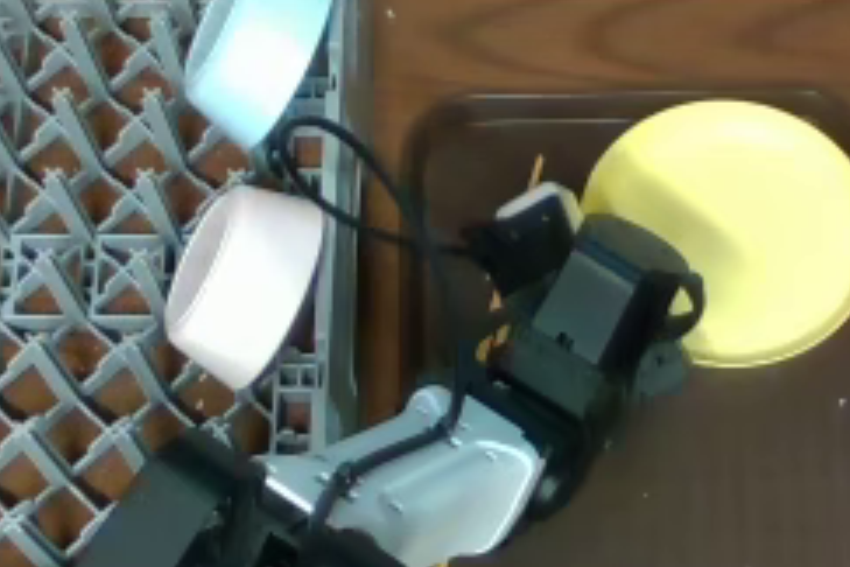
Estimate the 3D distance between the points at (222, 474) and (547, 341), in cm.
25.6
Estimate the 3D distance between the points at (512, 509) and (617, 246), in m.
0.143
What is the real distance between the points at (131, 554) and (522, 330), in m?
0.282
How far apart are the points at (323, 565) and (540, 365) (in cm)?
26.5
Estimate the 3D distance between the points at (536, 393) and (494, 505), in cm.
10.4
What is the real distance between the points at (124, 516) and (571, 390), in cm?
28.2
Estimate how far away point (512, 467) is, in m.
0.663
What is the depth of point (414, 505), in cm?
58.2
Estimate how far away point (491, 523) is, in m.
0.674
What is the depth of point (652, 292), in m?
0.742
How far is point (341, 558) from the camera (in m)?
0.511
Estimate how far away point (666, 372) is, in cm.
86.2
